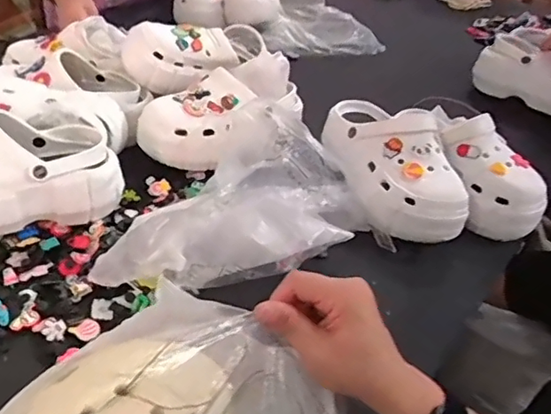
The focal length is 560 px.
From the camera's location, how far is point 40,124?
2.225 feet

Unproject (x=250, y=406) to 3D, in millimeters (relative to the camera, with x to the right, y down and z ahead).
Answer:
(-17, 132, 366)

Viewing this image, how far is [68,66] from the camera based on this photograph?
0.794 metres

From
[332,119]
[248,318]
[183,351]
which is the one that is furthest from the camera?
[332,119]

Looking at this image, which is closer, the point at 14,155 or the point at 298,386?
the point at 298,386

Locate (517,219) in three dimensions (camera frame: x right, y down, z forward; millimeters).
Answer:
(302, 16, 708)

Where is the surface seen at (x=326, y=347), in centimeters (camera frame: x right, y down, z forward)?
(3.7, 10.1, 40.2)

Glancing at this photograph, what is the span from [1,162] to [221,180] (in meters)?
0.257

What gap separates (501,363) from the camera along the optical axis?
1.584m

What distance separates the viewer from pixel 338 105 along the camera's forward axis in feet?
2.686

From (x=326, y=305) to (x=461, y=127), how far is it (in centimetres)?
43.4

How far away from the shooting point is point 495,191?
70.6cm

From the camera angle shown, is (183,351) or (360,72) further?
(360,72)

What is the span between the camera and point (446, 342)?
1627 mm

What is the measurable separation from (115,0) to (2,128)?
0.663m

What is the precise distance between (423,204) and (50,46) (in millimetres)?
628

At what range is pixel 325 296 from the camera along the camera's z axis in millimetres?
405

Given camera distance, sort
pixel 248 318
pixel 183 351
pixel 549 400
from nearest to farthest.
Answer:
pixel 183 351 → pixel 248 318 → pixel 549 400

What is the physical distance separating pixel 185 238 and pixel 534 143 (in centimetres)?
75.6

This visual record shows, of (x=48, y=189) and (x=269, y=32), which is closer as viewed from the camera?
(x=48, y=189)

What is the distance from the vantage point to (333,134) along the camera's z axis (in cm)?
79.4

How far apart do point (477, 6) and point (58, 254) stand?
124.6cm

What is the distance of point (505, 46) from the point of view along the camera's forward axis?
40.72 inches
